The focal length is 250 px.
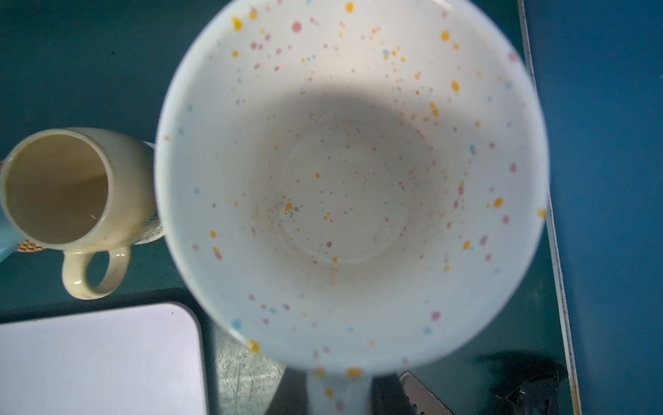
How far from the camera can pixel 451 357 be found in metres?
0.284

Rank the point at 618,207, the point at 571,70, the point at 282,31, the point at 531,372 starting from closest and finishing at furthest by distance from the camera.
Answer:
the point at 282,31, the point at 618,207, the point at 571,70, the point at 531,372

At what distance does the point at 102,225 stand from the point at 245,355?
0.183 meters

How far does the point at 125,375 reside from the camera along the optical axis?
0.928 ft

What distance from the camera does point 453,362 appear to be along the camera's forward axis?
284 millimetres

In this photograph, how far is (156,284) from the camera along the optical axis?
0.931 feet

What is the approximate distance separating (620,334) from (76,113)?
1.999ft

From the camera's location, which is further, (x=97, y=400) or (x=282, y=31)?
(x=97, y=400)

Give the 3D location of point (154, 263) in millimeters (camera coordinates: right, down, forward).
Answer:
(-198, 58, 283)

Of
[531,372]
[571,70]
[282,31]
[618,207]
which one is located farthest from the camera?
[531,372]

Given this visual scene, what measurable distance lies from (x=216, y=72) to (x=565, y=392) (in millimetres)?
423

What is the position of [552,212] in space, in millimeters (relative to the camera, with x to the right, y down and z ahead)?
(251, 5, 283)

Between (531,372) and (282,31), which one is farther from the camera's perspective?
(531,372)

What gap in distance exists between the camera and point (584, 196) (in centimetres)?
25.3

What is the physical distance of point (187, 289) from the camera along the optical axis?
0.283 meters

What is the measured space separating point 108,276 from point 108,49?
0.242 m

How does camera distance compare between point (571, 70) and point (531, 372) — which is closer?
point (571, 70)

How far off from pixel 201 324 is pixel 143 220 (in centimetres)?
12.7

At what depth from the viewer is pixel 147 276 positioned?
0.284 metres

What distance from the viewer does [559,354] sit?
0.934 feet

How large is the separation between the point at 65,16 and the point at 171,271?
305 mm

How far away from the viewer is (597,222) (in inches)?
9.64

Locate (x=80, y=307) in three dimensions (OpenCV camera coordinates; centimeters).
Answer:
(-27.9, 10.4, 28.4)
